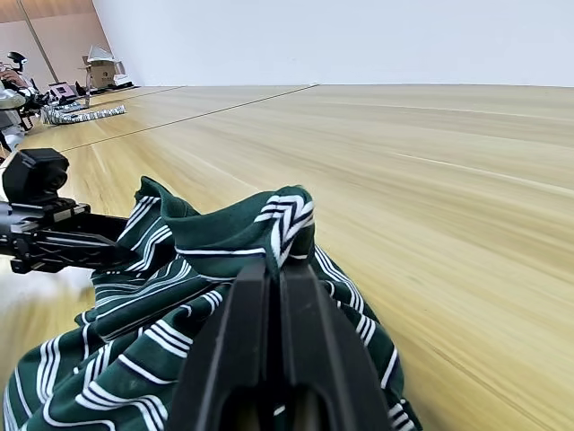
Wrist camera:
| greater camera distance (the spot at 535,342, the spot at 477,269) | spot at 477,269 |
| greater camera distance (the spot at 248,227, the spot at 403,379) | spot at 403,379 |
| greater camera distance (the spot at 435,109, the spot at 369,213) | spot at 435,109 |
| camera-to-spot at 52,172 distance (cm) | 23.4 |
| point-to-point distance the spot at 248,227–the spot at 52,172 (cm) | 23.0 |
